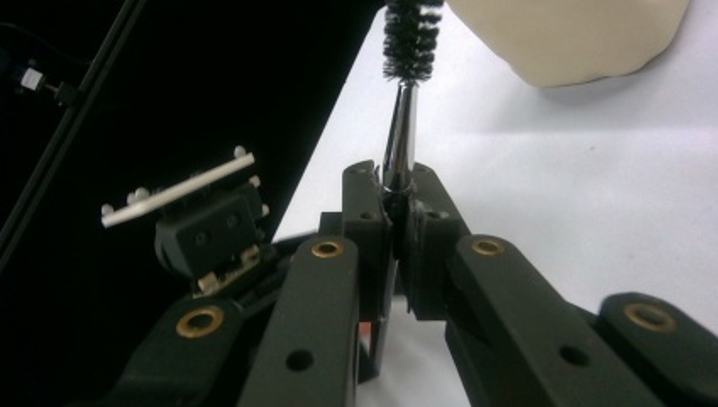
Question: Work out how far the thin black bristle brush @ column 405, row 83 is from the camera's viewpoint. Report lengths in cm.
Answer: 9.2

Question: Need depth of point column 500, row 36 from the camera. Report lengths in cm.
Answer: 20.0

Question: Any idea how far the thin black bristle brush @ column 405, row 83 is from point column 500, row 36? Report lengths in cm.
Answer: 14.0

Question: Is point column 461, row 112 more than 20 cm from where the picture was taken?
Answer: yes

